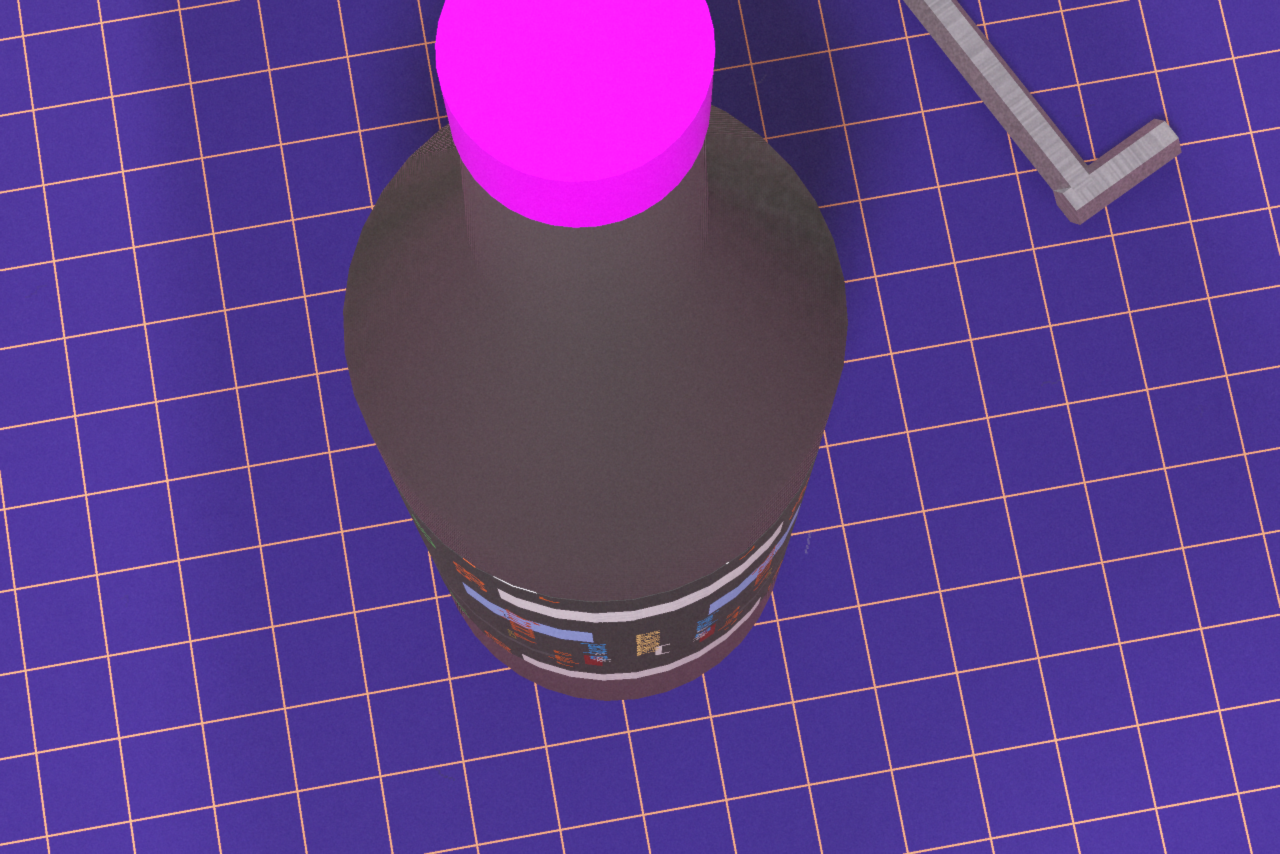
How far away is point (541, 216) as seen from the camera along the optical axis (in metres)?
0.29

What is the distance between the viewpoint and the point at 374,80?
59.6cm

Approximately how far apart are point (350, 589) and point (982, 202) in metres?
0.17

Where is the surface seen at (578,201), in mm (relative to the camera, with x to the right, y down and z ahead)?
(-7, -25, 283)

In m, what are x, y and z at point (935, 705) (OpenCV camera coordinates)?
(0.064, 0.060, 0.566)

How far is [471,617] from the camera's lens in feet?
1.71

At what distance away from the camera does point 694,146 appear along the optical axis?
0.29 m

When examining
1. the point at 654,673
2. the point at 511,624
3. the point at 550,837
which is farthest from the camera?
the point at 550,837

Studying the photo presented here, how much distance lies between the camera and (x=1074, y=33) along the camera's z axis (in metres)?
0.60

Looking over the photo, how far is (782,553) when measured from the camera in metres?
0.50

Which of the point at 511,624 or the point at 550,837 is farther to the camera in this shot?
the point at 550,837

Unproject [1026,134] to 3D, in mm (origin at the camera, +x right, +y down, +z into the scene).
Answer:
(87, -66, 584)

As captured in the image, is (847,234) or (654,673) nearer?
(654,673)

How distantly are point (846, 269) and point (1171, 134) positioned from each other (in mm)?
79

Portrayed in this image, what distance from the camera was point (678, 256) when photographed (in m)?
0.32

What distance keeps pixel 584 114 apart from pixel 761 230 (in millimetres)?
86

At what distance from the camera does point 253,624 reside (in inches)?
22.43

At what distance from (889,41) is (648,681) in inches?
6.40

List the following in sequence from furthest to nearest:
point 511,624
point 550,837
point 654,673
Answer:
point 550,837, point 654,673, point 511,624

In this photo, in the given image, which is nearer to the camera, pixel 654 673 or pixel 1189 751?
pixel 654 673

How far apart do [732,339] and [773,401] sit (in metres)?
0.02

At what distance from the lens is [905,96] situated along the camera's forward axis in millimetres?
595

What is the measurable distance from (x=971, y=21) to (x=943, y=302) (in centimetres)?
6.5
